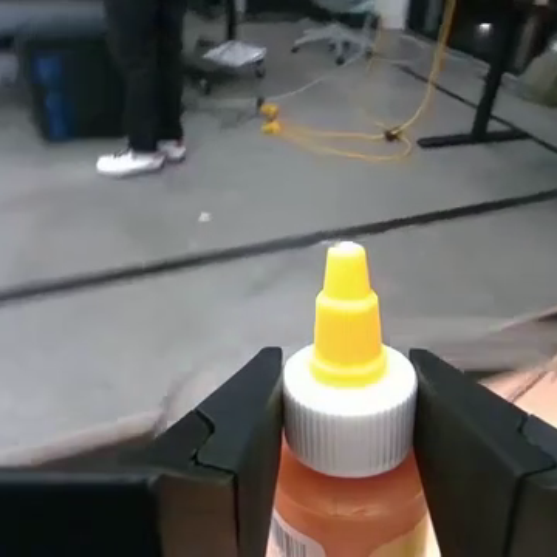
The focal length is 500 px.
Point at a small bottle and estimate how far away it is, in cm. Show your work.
Position in the image: (350, 511)
Edges: (285, 399), (415, 399)
Span in pixels = 415 - 285 = 130 px
Physical span ≈ 2.3 cm
Distance from the camera = focal length * physical span / span in pixels = 500 * 2.3 / 130 = 8.8 cm
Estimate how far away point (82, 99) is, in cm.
236.3
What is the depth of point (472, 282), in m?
1.774
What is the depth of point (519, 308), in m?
1.684
